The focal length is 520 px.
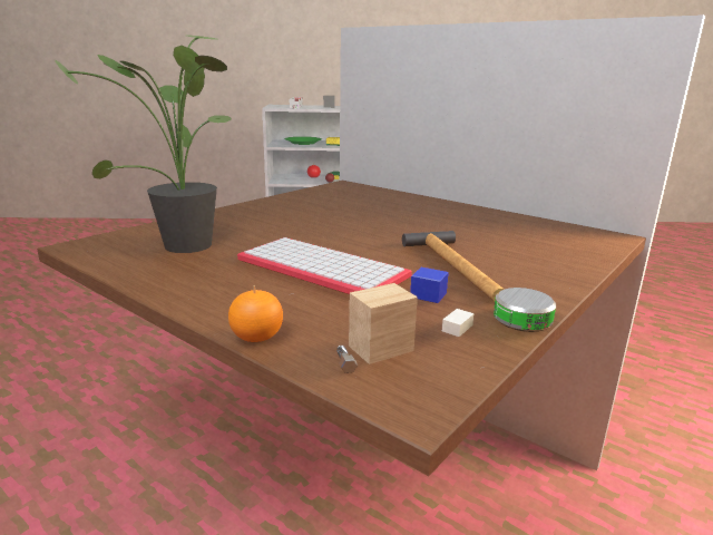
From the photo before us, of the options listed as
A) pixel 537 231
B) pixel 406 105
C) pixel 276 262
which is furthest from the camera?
pixel 406 105

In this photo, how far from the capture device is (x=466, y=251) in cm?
106.0

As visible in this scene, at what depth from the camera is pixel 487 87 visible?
51.68 inches

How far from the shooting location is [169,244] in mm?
1011

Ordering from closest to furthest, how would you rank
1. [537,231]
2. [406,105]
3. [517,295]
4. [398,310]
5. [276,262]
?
1. [398,310]
2. [517,295]
3. [276,262]
4. [537,231]
5. [406,105]

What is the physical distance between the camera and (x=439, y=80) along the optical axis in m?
1.390

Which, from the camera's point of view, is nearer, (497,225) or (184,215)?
(184,215)

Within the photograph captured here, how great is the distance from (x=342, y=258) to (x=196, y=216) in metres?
0.290

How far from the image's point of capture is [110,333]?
2.055 metres

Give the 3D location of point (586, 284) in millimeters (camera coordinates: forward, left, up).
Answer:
(907, -400, -30)

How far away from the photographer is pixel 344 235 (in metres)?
1.141

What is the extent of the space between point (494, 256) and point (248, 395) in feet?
3.298

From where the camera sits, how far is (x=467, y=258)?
3.355 feet

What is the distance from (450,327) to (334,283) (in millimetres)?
220

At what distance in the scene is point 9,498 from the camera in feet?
4.179

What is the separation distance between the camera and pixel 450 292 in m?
0.863

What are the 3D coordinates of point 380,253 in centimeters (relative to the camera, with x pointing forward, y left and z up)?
(103.7, -4.8, 2.8)

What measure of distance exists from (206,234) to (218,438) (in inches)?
28.82

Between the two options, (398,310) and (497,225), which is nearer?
(398,310)

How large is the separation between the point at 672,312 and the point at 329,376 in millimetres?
2249

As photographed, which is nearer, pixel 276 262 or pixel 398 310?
pixel 398 310

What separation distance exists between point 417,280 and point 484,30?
785 millimetres

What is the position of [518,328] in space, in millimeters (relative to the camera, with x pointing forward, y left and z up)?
(737, -229, -86)
